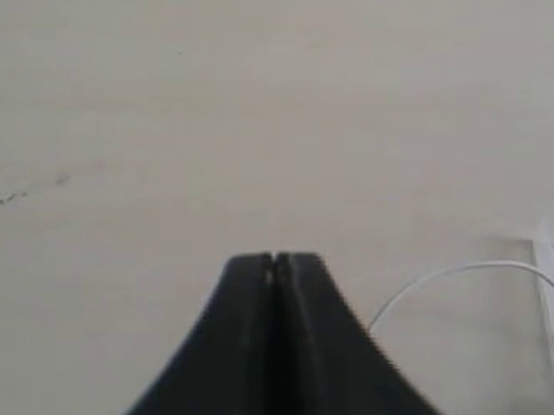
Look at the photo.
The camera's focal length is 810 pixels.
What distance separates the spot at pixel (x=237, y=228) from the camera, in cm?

The depth is 37.7 cm.

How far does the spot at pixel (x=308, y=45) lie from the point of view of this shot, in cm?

Close to 50.3 cm.

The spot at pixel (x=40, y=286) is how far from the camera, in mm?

Close to 335 mm.

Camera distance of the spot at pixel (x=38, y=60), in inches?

17.5 in.

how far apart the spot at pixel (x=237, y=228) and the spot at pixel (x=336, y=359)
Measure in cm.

Somewhere around 28.9 cm.

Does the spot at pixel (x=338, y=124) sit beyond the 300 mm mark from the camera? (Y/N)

Y

